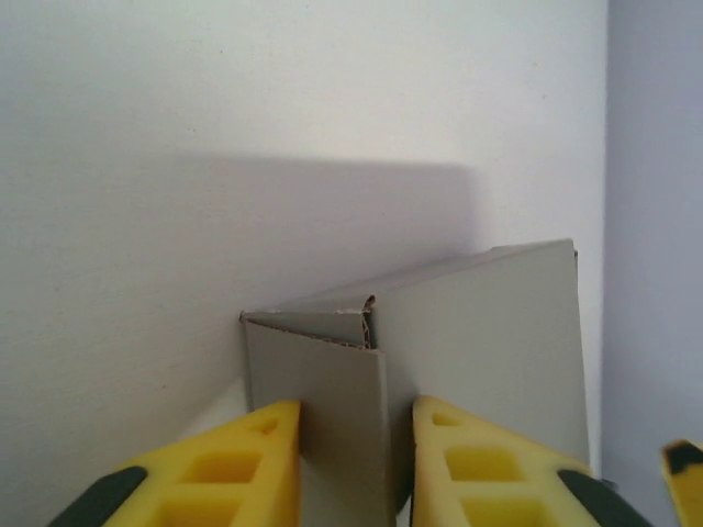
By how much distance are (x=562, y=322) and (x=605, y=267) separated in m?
0.493

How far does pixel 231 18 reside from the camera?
0.334 feet

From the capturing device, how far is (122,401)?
8.4 centimetres

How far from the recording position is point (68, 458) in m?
0.077

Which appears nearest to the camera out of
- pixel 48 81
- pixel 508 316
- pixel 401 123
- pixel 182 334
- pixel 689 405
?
pixel 48 81

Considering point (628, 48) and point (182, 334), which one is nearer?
point (182, 334)

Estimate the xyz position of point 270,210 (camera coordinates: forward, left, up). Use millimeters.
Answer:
(113, 20, 14)

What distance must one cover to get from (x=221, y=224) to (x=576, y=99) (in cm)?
41.5

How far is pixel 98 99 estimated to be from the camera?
0.080 meters

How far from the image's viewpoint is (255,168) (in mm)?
109

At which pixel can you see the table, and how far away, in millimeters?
(165, 88), 90 millimeters

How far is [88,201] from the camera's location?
0.079 m

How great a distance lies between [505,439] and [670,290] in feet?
2.047

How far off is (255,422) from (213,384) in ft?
0.082

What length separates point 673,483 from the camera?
0.851ft

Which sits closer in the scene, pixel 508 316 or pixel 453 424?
pixel 453 424

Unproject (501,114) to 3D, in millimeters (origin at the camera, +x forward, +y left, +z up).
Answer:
(246, -88, 85)

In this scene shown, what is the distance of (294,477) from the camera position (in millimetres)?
73

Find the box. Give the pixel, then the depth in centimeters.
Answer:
(483, 351), 11.9 centimeters
